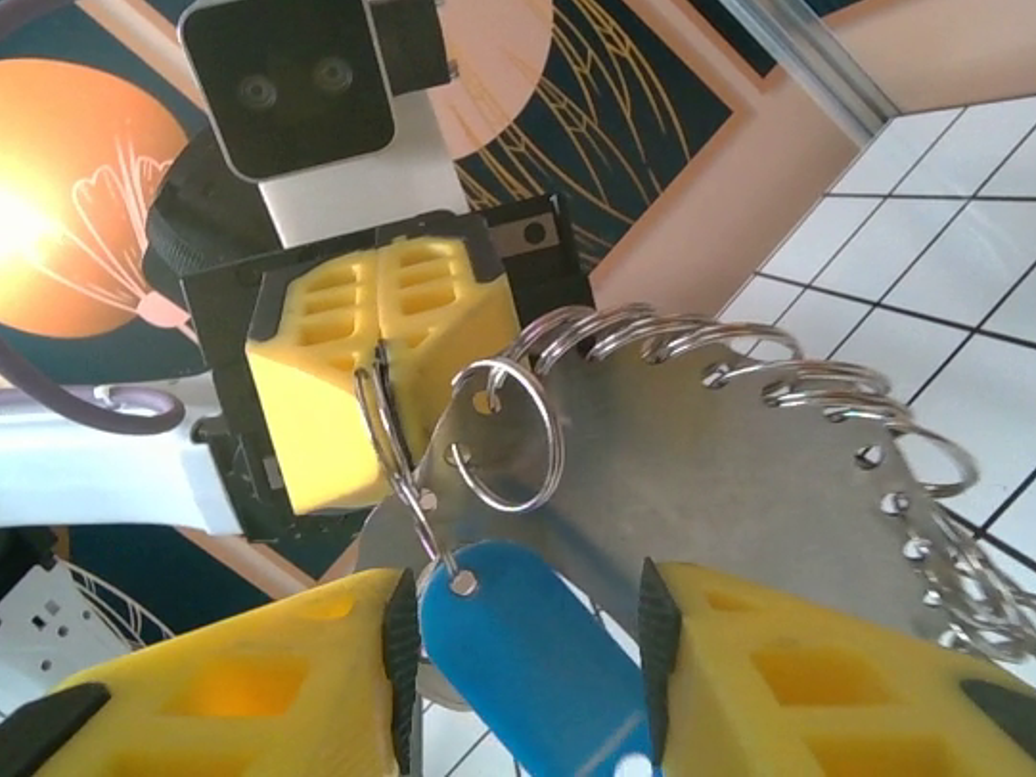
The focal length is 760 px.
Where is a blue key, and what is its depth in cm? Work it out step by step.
Location: (535, 680)
Edges: (480, 717), (597, 617)
Span in pixels = √((597 - 480)² + (717 - 617)²) = 154 px
Actual span ≈ 2.3 cm
Distance from the camera = focal length × actual span / span in pixels = 760 × 2.3 / 154 = 11.4 cm
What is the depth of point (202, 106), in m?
0.708
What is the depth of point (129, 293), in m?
0.728
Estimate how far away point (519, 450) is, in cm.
13.1
